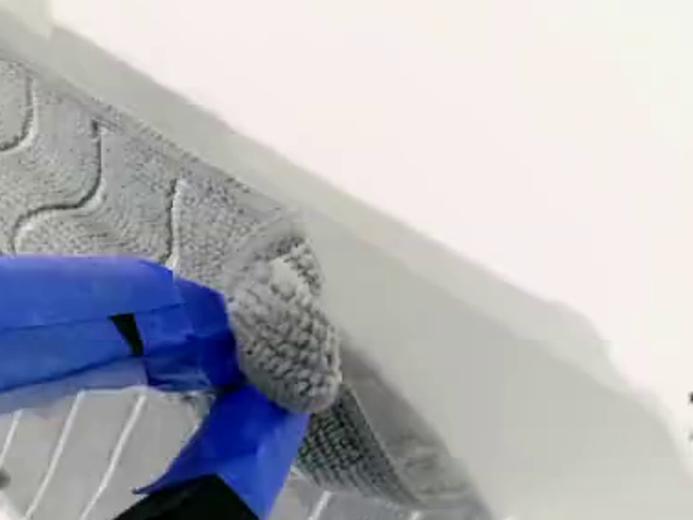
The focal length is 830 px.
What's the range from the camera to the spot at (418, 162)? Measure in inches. Roughly 8.1 inches.
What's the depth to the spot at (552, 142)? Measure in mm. Roughly 187 millimeters.
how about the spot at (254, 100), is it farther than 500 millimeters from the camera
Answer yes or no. No
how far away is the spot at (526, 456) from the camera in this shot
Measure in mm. Estimated at 207 millimeters.
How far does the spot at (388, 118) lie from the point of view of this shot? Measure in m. That's 0.209 meters.
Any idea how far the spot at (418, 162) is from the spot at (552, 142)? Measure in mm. I'd say 35 millimeters.
